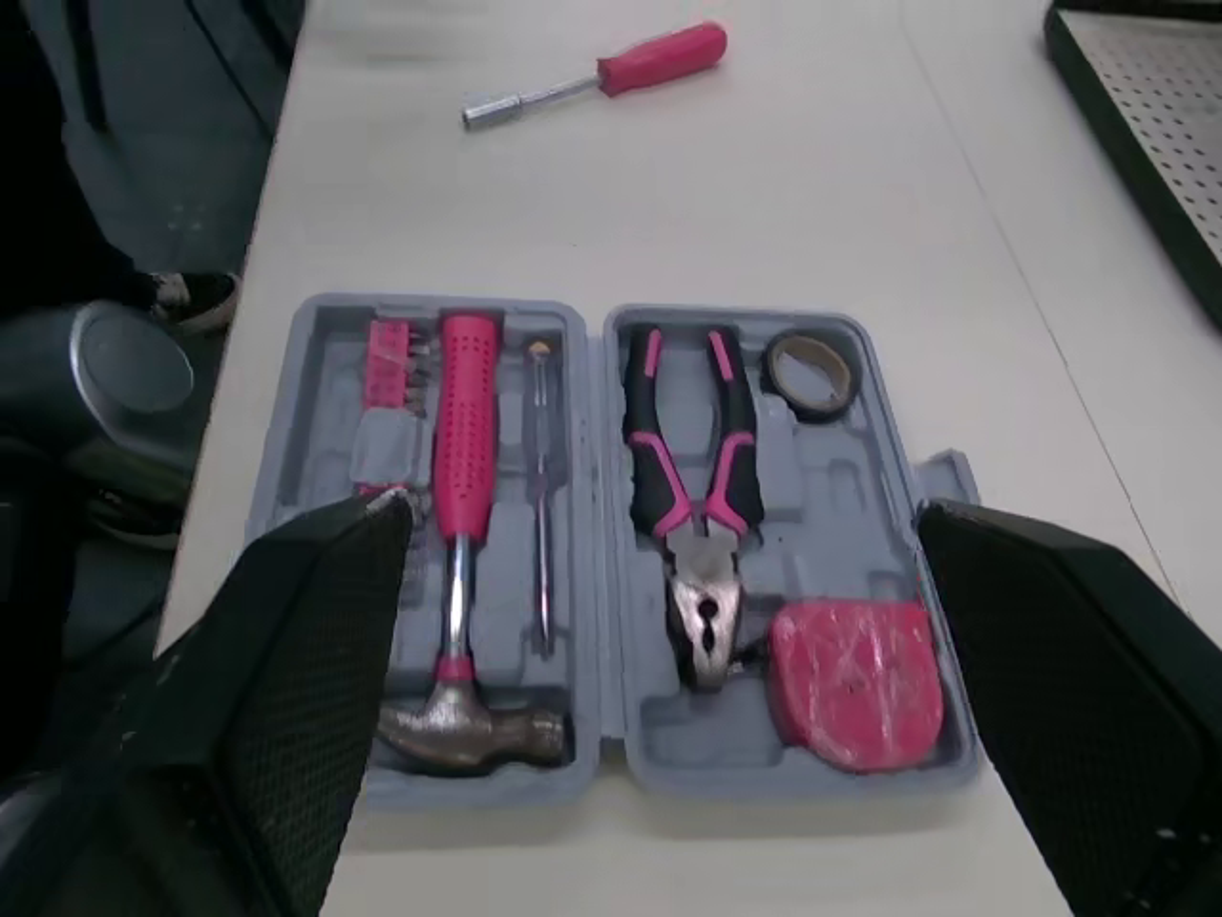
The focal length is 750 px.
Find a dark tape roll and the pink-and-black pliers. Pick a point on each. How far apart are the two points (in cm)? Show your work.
Dark tape roll: pixel (799, 344), depth ≈ 32.4 cm
Pink-and-black pliers: pixel (701, 545), depth ≈ 26.6 cm
Difference across the image ≈ 9.5 cm
Depth difference = 32.4 - 26.6 = 5.8 cm
Distance = √(difference across the image² + depth difference²) = √(9.5² + 5.8²) = 11.1 cm
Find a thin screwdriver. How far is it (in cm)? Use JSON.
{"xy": [663, 58], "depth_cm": 42.6}
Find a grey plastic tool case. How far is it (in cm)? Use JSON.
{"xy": [842, 491], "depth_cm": 29.7}
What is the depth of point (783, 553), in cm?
27.5
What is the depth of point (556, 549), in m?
0.260
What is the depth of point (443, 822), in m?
0.230
